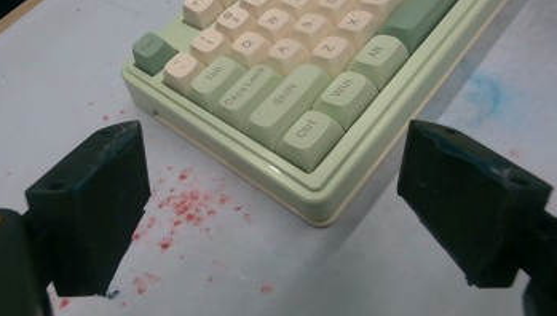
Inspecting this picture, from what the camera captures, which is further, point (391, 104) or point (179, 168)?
point (179, 168)

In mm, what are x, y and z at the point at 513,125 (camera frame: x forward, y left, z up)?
(146, -95, 13)

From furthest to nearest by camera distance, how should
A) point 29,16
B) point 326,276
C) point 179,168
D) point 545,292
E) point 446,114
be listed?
1. point 29,16
2. point 179,168
3. point 446,114
4. point 326,276
5. point 545,292

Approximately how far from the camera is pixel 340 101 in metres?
0.137

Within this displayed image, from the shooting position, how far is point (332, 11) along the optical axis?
167mm

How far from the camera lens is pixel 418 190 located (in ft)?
0.320

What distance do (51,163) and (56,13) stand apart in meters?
0.200

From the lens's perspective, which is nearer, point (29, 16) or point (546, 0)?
point (546, 0)

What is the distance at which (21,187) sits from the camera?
19.9 centimetres

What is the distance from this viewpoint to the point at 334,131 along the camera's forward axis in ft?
0.441

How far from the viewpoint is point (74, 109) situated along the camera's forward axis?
0.751 feet

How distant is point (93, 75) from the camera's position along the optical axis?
0.245 meters

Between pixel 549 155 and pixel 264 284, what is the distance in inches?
4.65

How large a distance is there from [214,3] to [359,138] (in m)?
0.115

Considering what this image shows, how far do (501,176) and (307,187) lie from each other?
0.215 ft

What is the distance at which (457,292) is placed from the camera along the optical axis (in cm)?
11.8

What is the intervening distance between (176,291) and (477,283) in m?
0.110

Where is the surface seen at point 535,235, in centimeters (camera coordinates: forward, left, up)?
(7.1, -5.1, -1.5)

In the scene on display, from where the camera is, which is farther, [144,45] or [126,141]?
[144,45]

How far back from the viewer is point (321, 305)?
0.125 m

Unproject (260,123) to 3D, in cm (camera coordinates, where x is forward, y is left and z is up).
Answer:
(13.9, 0.7, 1.4)

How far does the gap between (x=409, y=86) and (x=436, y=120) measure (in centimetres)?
2.3

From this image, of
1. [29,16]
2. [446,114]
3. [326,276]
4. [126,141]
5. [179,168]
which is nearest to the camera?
[126,141]
